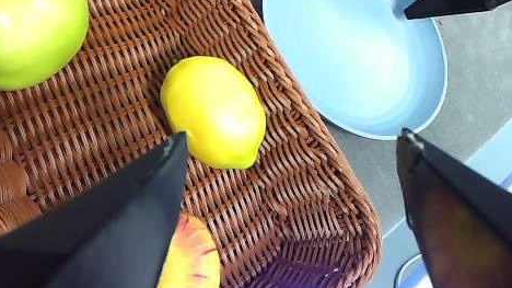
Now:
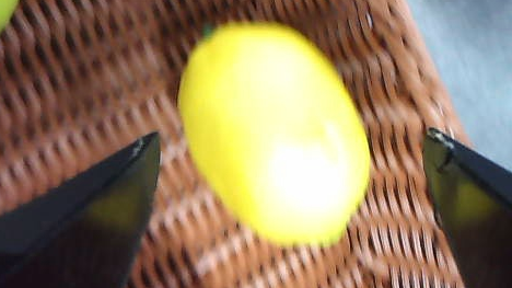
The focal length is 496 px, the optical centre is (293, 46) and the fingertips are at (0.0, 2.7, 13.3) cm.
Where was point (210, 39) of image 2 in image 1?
[179, 63]
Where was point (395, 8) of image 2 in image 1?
[270, 45]
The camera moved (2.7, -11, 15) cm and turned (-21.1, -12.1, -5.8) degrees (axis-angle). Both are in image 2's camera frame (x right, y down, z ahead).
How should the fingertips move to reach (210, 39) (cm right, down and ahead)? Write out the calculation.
Match in image 1: (179, 63)
Lens distortion: small
Corrected for the turn = (179, 63) rotated by (21.1, 12.1, 5.8) degrees = (292, -131)
Disparity in y = -131 − 39 = -170 px
Pixels from centre = -131 − 46 = -177 px
Depth = (focal length × move down − pixels from centre × move ahead) / disparity = (496 × (-11) − (-177) × 15) / (-170) = (-5456 − (-2655)) / (-170) = -2801 / (-170) = 16.5 cm
Right of the camera = (x − centre x) × depth / focal length = (210 − 293) × 16.5 / 496 = -2.8 cm
Down from the camera = (y − centre y) × depth / focal length = (39 − 46) × 16.5 / 496 = -0.2 cm
Offset = (right, down, depth) − fingertips = (-2.8, -0.2, 16.5) − (0.0, 2.7, 13.3) = (-2.8, -2.9, 3.2) cm
Between the fingers? no
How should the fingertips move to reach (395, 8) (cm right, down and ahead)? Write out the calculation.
Match in image 1: (270, 45)
Lens distortion: small
Corrected for the turn = (270, 45) rotated by (21.1, 12.1, 5.8) degrees = (389, -145)
Disparity in y = -145 − 8 = -153 px
Pixels from centre = -145 − 46 = -191 px
Depth = (focal length × move down − pixels from centre × move ahead) / disparity = (496 × (-11) − (-191) × 15) / (-153) = (-5456 − (-2865)) / (-153) = -2591 / (-153) = 16.9 cm
Right of the camera = (x − centre x) × depth / focal length = (395 − 293) × 16.9 / 496 = 3.5 cm
Down from the camera = (y − centre y) × depth / focal length = (8 − 46) × 16.9 / 496 = -1.3 cm
Offset = (right, down, depth) − fingertips = (3.5, -1.3, 16.9) − (0.0, 2.7, 13.3) = (3.5, -4.0, 3.6) cm
Between the fingers? no
